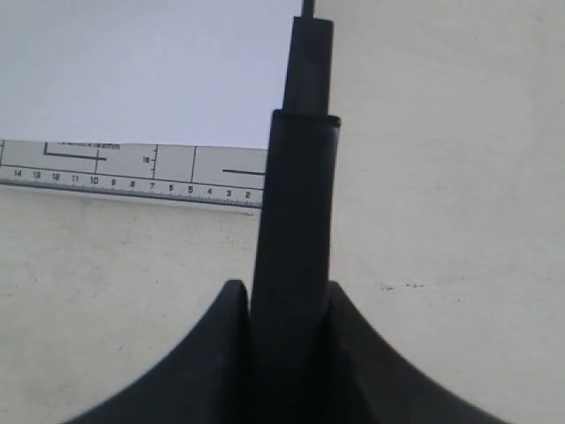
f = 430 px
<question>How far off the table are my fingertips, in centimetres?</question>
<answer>The tips are 14.2 centimetres up.</answer>
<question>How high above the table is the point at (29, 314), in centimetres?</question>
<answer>Its height is 0.0 centimetres.</answer>
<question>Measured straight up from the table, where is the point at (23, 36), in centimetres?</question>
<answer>Its height is 4.0 centimetres.</answer>
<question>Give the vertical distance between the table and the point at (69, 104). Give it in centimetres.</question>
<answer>It's 4.0 centimetres up.</answer>
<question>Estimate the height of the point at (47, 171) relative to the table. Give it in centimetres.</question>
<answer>It's 3.9 centimetres up.</answer>
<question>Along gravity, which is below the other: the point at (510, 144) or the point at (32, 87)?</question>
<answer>It's the point at (510, 144).</answer>
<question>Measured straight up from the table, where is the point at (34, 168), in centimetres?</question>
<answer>Its height is 3.9 centimetres.</answer>
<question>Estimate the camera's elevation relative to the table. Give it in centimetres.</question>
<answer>The camera is at 26.5 centimetres.</answer>
